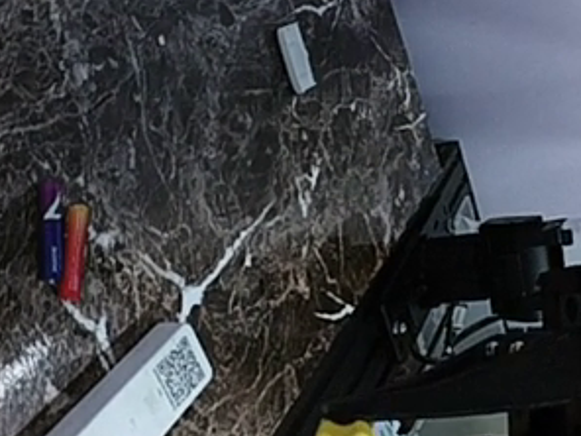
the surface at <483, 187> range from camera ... 80 cm
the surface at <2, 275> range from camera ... 26 cm
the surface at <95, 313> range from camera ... 30 cm
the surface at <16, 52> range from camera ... 28 cm
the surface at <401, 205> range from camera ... 62 cm
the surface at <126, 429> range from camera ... 28 cm
